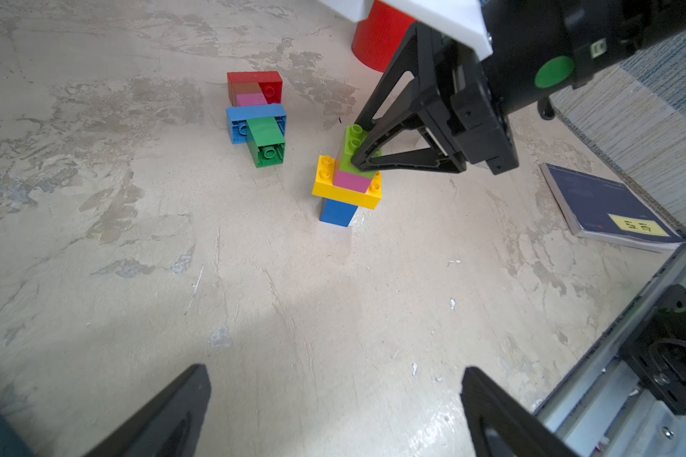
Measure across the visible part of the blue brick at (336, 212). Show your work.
True size ≈ 3.2 cm
Edges: (322, 209), (352, 216)
Size in pixels = √((352 − 322)² + (216 − 209)²) = 31 px
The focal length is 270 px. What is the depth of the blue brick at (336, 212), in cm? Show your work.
Depth = focal length × true size / size in pixels = 270 × 3.2 / 31 = 27.9 cm
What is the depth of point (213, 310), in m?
0.214
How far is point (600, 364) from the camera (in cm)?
28.3
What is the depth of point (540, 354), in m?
0.272
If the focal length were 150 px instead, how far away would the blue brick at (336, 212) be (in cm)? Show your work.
Depth = focal length × true size / size in pixels = 150 × 3.2 / 31 = 15.5 cm
